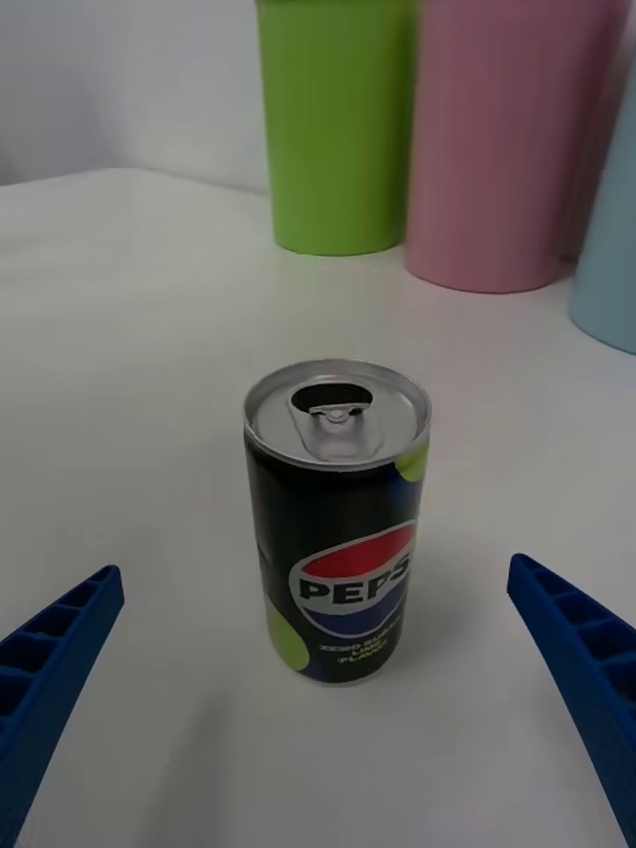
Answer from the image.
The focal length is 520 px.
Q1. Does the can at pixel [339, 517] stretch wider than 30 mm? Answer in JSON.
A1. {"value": true}

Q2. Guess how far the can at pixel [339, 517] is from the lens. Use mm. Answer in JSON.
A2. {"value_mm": 134}

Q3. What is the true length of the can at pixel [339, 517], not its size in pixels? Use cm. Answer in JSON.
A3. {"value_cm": 11}

